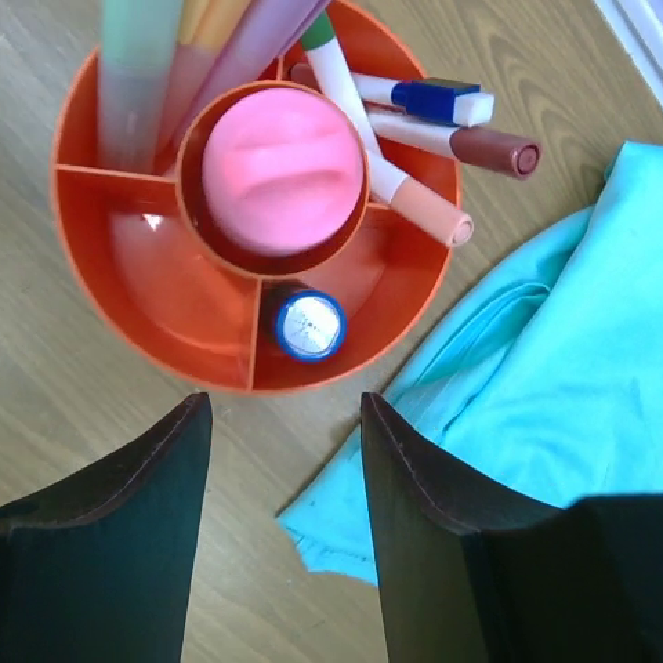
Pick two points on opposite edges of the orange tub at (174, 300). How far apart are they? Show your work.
True size ≈ 13.7 cm
Opposite edges: (51, 168), (389, 348)
Size in pixels = √((389 − 51)² + (348 − 168)²) = 383 px
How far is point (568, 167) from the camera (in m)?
0.32
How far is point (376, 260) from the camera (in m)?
0.27
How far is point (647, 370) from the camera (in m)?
0.32
